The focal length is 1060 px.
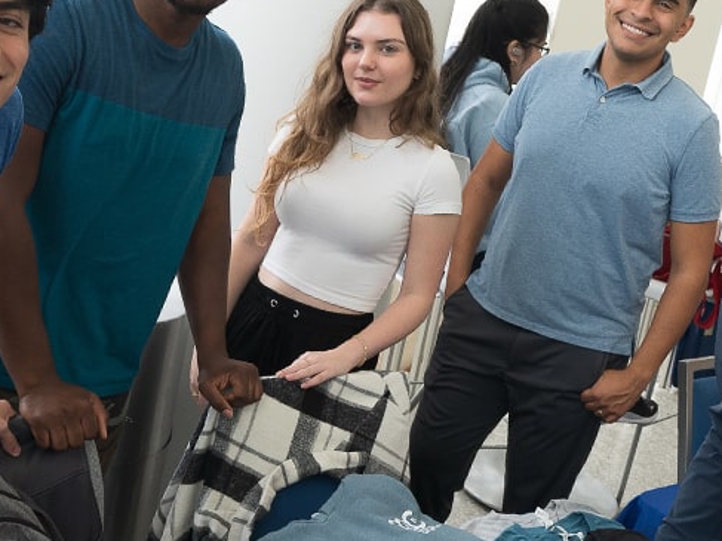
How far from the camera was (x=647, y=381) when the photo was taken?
2644 millimetres

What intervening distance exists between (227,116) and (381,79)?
521 mm

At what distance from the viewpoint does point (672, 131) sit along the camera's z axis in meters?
2.57

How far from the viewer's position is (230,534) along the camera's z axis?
6.82ft

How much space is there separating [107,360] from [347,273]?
65 cm

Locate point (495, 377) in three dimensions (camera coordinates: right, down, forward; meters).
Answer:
(0.35, 0.28, 2.75)

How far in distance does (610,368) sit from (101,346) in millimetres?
1294

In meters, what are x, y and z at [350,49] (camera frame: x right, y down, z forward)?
(-0.03, -0.54, 2.61)

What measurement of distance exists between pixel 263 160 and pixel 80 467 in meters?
1.63

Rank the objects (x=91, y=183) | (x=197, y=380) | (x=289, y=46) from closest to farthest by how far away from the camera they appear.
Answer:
(x=91, y=183), (x=197, y=380), (x=289, y=46)

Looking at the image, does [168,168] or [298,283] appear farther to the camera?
[298,283]

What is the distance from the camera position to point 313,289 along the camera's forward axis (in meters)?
2.56

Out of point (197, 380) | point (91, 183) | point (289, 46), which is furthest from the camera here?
point (289, 46)

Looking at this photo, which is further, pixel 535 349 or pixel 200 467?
pixel 535 349

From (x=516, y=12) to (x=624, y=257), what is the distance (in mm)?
1700

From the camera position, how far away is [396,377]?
2343 millimetres

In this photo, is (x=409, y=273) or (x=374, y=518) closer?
(x=374, y=518)

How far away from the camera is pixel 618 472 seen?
4675 mm

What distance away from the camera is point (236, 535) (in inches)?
81.4

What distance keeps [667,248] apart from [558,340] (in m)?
1.71

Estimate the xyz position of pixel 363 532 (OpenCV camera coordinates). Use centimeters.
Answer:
(1, 49, 199)

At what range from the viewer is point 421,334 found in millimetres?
4905

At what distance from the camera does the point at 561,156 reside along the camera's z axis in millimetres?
2646
